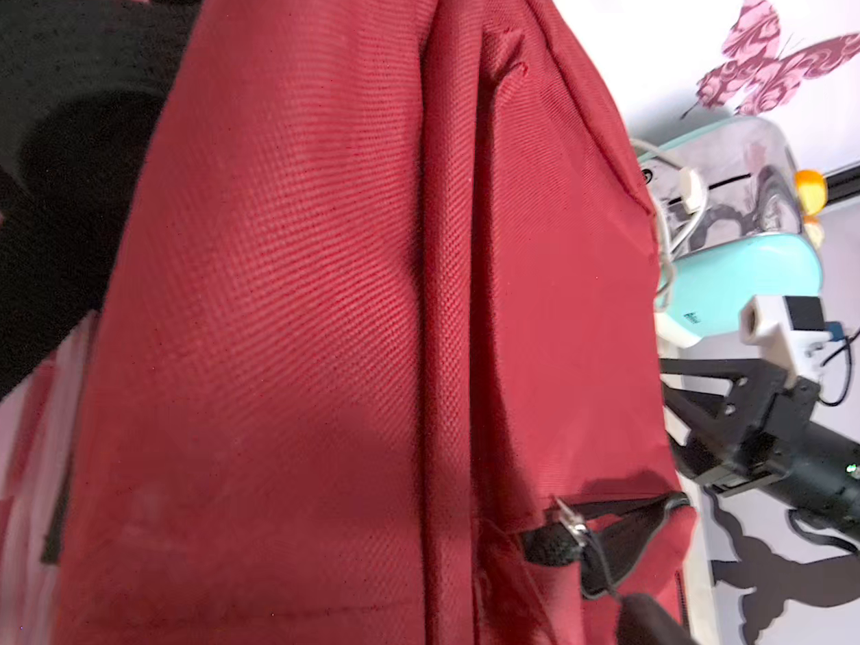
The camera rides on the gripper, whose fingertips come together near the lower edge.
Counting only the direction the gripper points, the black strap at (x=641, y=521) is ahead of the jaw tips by 3.9 inches.
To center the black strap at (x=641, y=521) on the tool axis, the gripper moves 3.9 inches to the right and 2.8 inches down.
